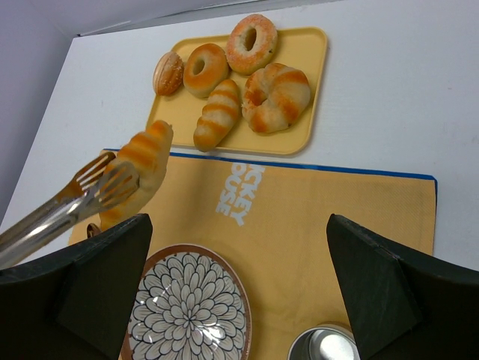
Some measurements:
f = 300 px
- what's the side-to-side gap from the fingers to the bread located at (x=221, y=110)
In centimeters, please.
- Left 2.5 cm.
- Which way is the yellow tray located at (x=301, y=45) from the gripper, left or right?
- Right.
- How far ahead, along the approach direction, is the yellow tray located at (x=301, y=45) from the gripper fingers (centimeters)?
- 39.5 cm.
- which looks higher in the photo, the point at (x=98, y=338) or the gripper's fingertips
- The gripper's fingertips.
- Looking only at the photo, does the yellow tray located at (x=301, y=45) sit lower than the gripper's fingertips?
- No.
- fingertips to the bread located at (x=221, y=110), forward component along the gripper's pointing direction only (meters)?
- 0.295 m.
